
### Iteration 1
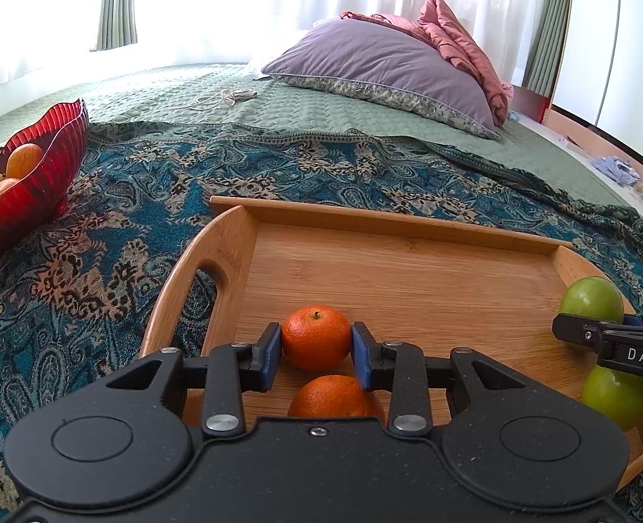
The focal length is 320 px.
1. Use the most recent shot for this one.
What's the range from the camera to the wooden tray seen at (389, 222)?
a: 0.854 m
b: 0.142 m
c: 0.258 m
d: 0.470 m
c
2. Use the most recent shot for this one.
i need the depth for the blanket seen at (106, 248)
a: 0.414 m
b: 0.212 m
b

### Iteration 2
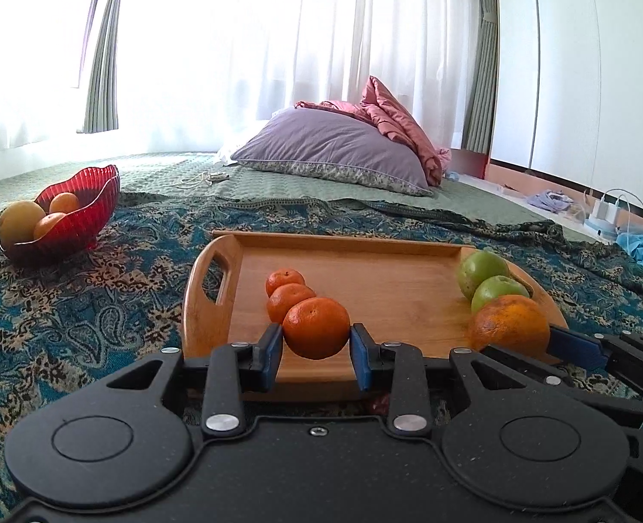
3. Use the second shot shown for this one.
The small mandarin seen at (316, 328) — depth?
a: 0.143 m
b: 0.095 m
a

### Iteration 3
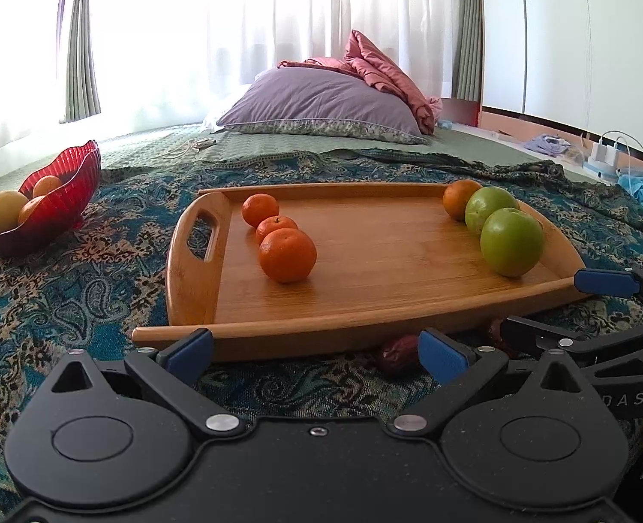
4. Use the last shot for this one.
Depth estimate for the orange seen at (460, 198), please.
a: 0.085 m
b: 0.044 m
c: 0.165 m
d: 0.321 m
d
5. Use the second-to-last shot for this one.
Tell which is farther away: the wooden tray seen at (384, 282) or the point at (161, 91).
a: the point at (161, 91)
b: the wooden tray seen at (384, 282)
a
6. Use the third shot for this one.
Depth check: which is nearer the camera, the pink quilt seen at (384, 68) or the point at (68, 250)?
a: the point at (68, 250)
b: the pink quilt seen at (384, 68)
a
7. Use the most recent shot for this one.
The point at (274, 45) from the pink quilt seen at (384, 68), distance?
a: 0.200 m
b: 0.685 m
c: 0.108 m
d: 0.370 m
b
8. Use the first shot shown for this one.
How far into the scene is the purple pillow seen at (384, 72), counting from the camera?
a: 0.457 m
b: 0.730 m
b
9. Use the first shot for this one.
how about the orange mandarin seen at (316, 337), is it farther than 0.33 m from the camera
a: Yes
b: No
b
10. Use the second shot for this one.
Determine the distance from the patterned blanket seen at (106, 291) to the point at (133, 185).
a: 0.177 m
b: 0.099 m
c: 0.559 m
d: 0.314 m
c
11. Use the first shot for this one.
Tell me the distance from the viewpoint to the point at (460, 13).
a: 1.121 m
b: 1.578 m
a
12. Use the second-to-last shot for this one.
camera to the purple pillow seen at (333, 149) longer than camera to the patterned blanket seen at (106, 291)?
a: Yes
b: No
a
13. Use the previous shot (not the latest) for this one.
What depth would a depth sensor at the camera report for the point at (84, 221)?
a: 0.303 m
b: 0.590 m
a
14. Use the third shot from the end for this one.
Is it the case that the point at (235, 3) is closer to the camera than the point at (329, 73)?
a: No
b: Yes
a
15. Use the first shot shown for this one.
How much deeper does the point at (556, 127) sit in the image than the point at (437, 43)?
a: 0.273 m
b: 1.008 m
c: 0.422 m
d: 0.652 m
c
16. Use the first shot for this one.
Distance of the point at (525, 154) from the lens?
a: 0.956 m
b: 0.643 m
b
